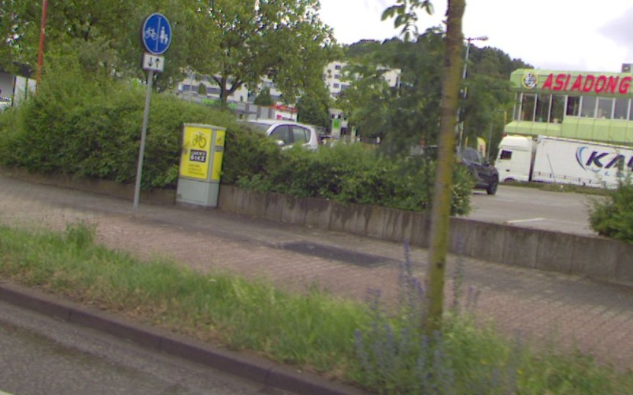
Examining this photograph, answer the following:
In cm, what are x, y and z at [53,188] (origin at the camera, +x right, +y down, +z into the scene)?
(-501, -17, 1491)

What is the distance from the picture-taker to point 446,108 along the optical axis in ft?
18.6

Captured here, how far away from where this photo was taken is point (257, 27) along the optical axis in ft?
134

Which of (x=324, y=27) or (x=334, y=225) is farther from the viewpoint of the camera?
(x=324, y=27)

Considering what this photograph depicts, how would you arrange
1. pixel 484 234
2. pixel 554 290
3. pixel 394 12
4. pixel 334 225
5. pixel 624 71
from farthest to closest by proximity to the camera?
pixel 624 71 → pixel 334 225 → pixel 484 234 → pixel 554 290 → pixel 394 12

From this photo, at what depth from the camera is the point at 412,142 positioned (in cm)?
560

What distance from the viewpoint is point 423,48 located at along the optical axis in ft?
19.5

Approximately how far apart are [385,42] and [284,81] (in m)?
37.2

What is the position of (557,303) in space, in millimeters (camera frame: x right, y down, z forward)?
(2731, 1142, 8804)

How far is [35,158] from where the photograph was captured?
53.3ft

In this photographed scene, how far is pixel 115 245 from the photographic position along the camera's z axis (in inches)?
377

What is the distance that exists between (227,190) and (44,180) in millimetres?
4613

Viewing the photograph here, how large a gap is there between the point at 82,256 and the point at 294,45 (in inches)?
1376

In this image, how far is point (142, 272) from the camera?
7278 millimetres

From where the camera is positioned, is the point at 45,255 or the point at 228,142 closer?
the point at 45,255

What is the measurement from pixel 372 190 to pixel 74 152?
6493 mm

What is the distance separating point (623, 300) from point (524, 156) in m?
44.3

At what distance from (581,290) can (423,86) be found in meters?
4.97

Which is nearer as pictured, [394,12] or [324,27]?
[394,12]

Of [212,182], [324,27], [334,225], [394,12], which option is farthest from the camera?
[324,27]

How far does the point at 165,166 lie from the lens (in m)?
14.3

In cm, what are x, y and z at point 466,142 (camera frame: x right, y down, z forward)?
(112, -40, 579)

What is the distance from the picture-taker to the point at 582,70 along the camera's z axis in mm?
55158
